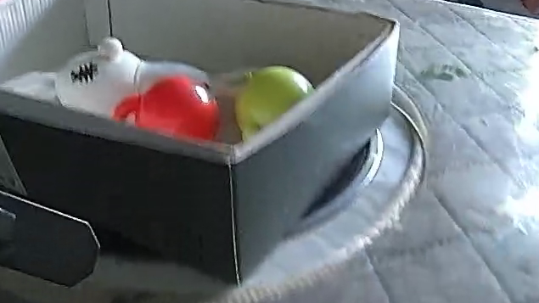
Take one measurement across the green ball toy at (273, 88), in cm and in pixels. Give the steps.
Physical size ≈ 4.4 cm
Edges: (236, 117), (296, 71)
Size in the image = √((296 − 236)² + (117 − 71)²) = 76 px
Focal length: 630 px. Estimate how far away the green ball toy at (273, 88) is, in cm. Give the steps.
Distance = focal length × physical size / size in the image = 630 × 4.4 / 76 = 36.5 cm
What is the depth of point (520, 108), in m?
0.415
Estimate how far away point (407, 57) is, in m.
0.483
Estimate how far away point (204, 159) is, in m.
0.254
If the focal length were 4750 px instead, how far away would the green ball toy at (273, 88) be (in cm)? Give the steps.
Distance = focal length × physical size / size in the image = 4750 × 4.4 / 76 = 275.0 cm
